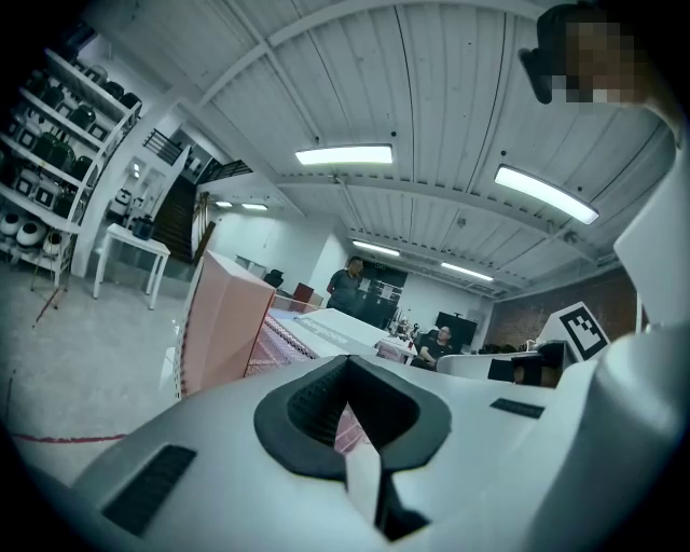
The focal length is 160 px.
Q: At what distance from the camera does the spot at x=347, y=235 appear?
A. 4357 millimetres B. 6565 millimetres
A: A
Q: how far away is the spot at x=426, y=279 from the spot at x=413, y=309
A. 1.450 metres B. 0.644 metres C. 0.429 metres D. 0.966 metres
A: D
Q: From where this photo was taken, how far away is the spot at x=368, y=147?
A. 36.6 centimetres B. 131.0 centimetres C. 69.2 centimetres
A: B
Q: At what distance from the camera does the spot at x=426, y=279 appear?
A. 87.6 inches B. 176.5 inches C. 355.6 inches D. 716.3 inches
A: B
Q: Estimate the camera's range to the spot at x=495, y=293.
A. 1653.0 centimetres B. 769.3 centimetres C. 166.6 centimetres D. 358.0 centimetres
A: D
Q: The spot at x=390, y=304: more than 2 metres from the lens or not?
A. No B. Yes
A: B
